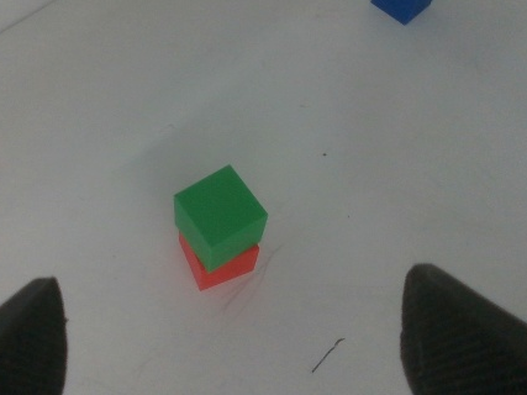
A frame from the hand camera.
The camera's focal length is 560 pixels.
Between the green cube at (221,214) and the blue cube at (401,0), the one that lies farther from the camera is the blue cube.
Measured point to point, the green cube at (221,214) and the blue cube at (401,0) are 380 mm apart.
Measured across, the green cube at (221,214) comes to 63 mm.
